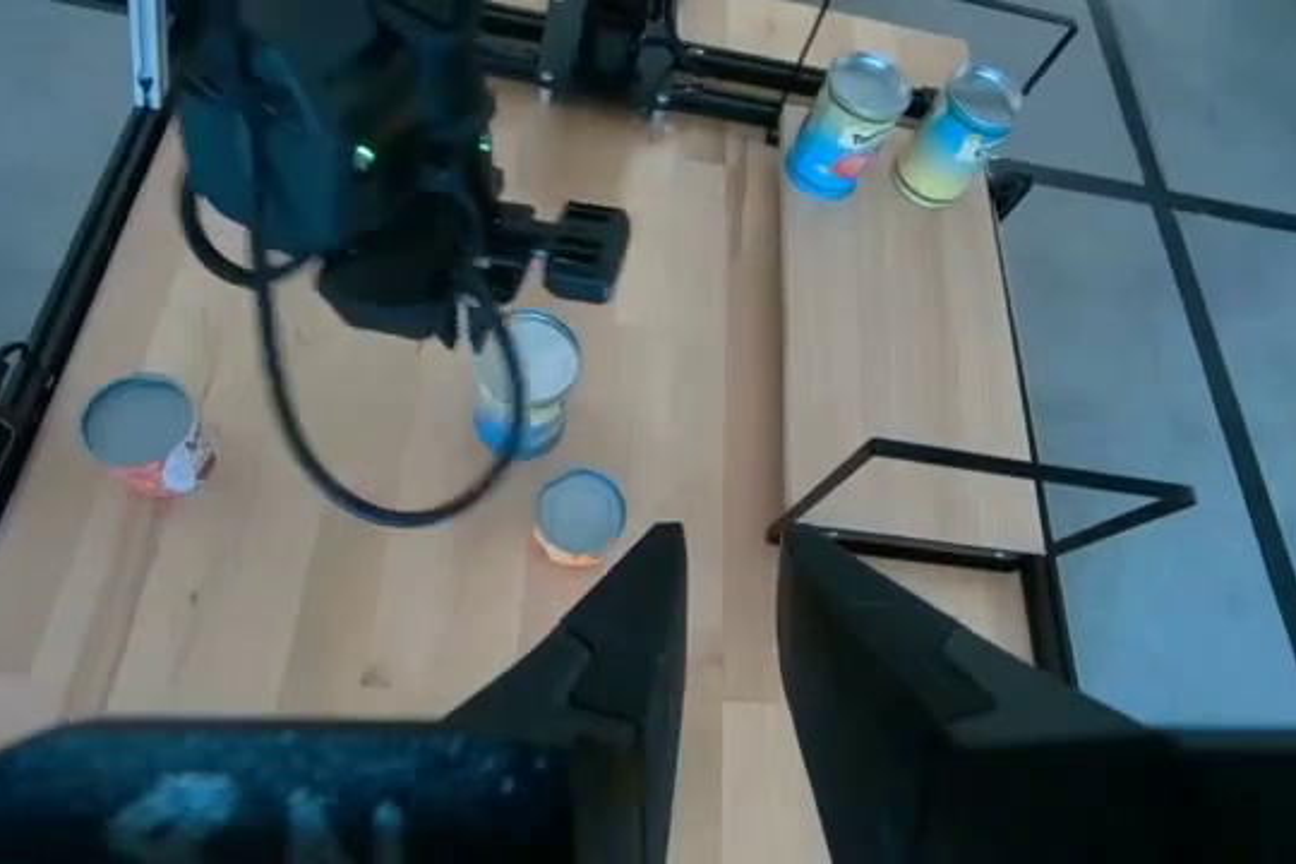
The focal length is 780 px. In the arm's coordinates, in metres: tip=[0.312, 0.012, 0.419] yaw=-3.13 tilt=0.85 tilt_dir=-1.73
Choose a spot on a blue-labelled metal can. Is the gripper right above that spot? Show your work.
Blue-labelled metal can: at (541, 334)
Going straight down, the gripper lands at: (531, 764)
Error right in the image ≈ -0.016 m
Error up in the image ≈ 0.248 m
Image right, in the arm's axes = (cos(yaw), sin(yaw)) = (cos(-3.13), sin(-3.13)) = (-1.000, -0.012)
Image up, in the arm's axes = (-sin(yaw), cos(yaw)) = (0.012, -1.000)
Move = error right · image right + error up · image up = -0.016 · (-1.000, -0.012) + 0.248 · (0.012, -1.000) = (0.019, -0.248) m
Target = tip + move = (0.312, 0.012) + (0.019, -0.248) = (0.331, -0.236) m
Distance to move = √(0.019² + (-0.248)²) = 0.249 m
Lined up (within 0.02 m)? 0.249 ≥ 0.02, so no
